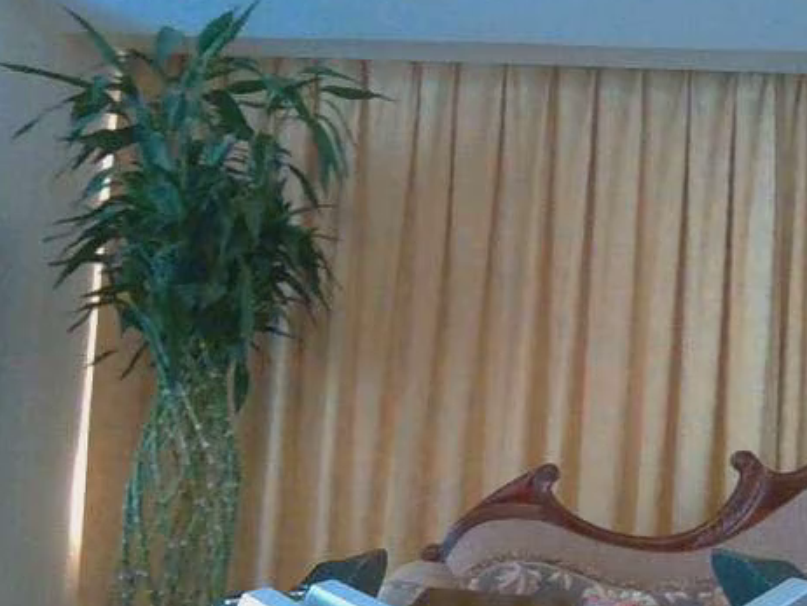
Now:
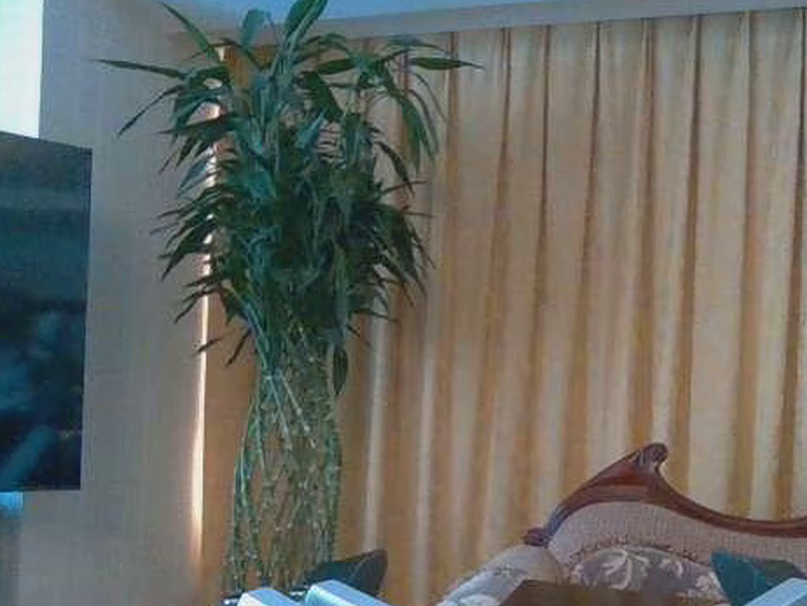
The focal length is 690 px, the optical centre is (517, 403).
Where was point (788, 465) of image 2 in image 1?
[669, 486]
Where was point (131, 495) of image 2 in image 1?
[4, 511]
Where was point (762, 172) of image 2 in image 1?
[651, 215]
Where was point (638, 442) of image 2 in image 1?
[532, 462]
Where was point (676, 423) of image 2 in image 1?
[569, 445]
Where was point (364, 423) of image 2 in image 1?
[262, 439]
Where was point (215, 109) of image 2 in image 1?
[119, 120]
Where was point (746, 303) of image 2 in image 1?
[635, 334]
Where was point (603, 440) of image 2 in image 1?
[500, 460]
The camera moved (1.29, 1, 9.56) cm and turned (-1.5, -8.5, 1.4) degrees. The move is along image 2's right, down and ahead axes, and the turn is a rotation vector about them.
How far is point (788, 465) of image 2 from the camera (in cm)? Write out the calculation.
Same point in image 1: (669, 486)
Lens distortion: small
Corrected for the turn = (669, 486) rotated by (1.5, 8.5, -1.4) degrees = (782, 466)
Parallax in x = 782 - 788 = -6 px, too small to triangulate
Estimated depth ≈ 229.0 cm
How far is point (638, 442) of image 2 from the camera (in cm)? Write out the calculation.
Same point in image 1: (532, 462)
Lens distortion: small
Corrected for the turn = (532, 462) rotated by (1.5, 8.5, -1.4) degrees = (637, 443)
Parallax in x = 637 - 638 = -1 px, too small to triangulate
Estimated depth ≈ 237.9 cm
